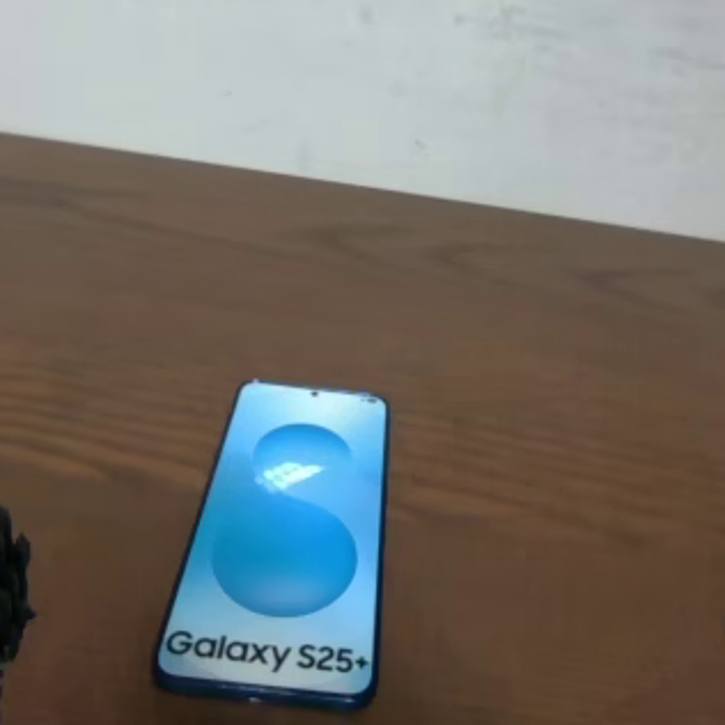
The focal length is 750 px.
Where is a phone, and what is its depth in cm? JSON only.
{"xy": [269, 632], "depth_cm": 25.7}
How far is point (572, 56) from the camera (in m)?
0.561
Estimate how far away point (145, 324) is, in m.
0.412
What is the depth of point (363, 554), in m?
0.292
